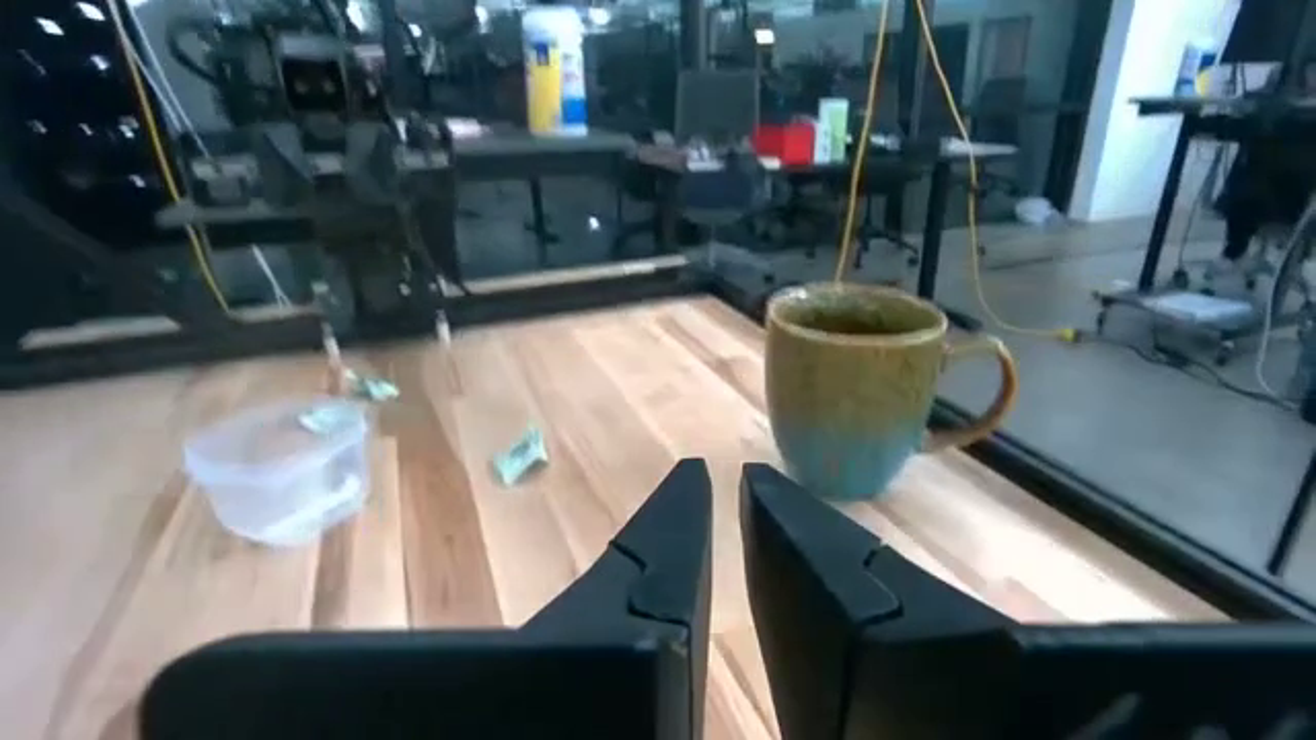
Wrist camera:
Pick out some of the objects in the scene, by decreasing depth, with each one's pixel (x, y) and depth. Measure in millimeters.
- black office chair: [996, 118]; 4420 mm
- black desk: [951, 153]; 3153 mm
- black office chair: [733, 194]; 2840 mm
- black desk: [1224, 120]; 2799 mm
- red box: [790, 144]; 2741 mm
- yellow and blue container: [554, 35]; 1173 mm
- black desk: [496, 153]; 1130 mm
- green paper scrap: [369, 389]; 566 mm
- green paper scrap: [527, 453]; 448 mm
- green paper scrap: [323, 420]; 414 mm
- brown ceramic mug: [852, 371]; 356 mm
- clear plastic container: [282, 473]; 354 mm

